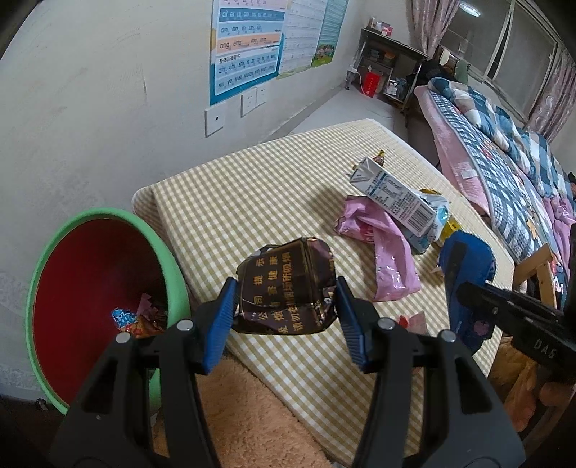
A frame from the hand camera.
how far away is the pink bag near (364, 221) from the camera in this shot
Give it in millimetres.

about 251 mm

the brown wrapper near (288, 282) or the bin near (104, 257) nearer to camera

the brown wrapper

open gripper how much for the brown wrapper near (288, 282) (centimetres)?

about 4.8 cm

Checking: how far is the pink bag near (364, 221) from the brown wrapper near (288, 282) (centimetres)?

about 17.8 cm

